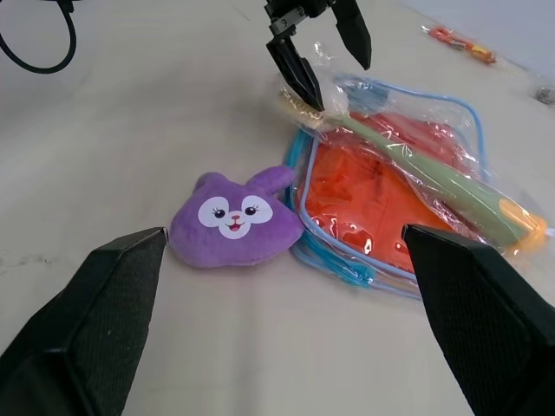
Input: how far the point at (117, 274) from the point at (293, 216)
[centimeters]
Output: 17.7 cm
Input: distance camera the point at (124, 330)
[centimeters]
Output: 7.1 cm
Input: The point at (273, 213) vs the point at (117, 274), which is nearer the lens?
Output: the point at (117, 274)
Input: What's the straight distance from the point at (124, 330) over to the point at (315, 281) in centimeters?
Output: 18.9 cm
Input: Let me know the depth of the point at (278, 24). [centimeters]
Output: 27.2 cm
Input: distance camera the point at (269, 302)
[centimeters]
Output: 23.3 cm
Input: The point at (315, 281) is less than 10 cm from camera, true?
Output: no
